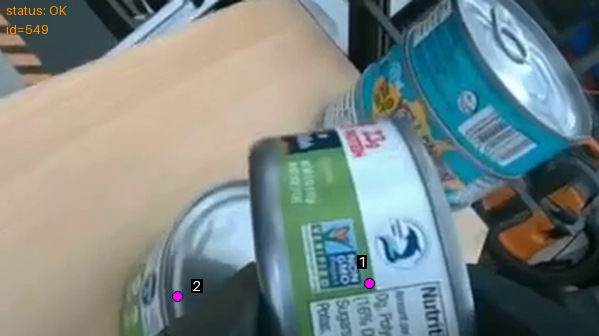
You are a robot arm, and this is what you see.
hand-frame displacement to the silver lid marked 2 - left by 4.5 cm / down by 1.8 cm / forward by 2.6 cm
